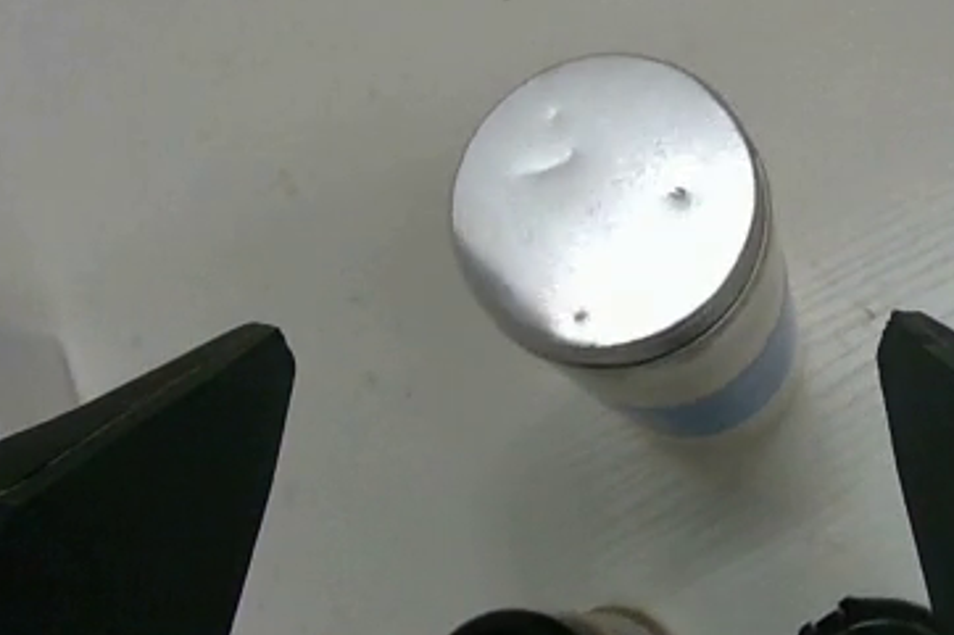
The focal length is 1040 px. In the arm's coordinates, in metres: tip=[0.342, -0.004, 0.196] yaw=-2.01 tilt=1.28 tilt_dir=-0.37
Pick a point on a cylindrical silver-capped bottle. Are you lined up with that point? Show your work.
Cylindrical silver-capped bottle: at (617, 227)
Spot straight below the gripper: (748, 497)
Offset right in the picture: about -0.001 m
Offset up in the picture: about 0.027 m
Picture right, in the arm's axes = (cos(yaw), sin(yaw)) = (cos(-2.01), sin(-2.01)) = (-0.425, -0.905)
Picture up, in the arm's axes = (-sin(yaw), cos(yaw)) = (0.905, -0.425)
Move = offset right * picture right + offset up * picture up = -0.001 * (-0.425, -0.905) + 0.027 * (0.905, -0.425) = (0.025, -0.011) m
New position = tip + move = (0.342, -0.004) + (0.025, -0.011) = (0.367, -0.015) m
Distance to move = sqrt(0.025^2 + (-0.011)^2) = 0.027 m
Lined up (within 0.02 m)? 0.027 >= 0.02, so no
